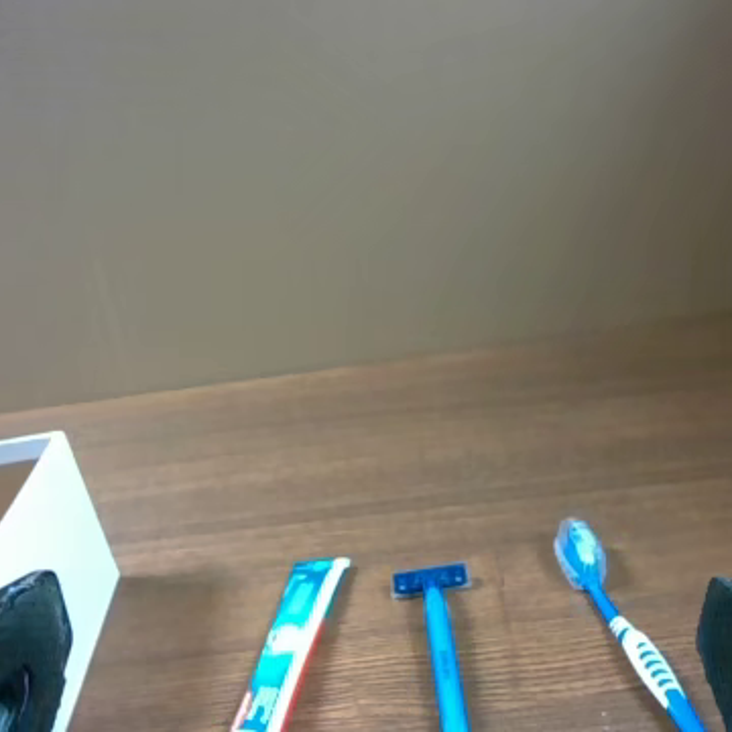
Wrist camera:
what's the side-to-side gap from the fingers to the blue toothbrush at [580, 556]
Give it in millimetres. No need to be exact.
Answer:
92 to the right
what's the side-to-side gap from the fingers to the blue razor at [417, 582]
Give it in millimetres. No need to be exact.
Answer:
8 to the right
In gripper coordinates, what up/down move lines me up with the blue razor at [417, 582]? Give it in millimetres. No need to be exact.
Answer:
182 down
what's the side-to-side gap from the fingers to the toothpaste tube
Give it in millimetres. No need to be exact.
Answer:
47 to the left
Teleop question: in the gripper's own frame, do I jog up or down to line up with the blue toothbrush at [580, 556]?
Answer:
down
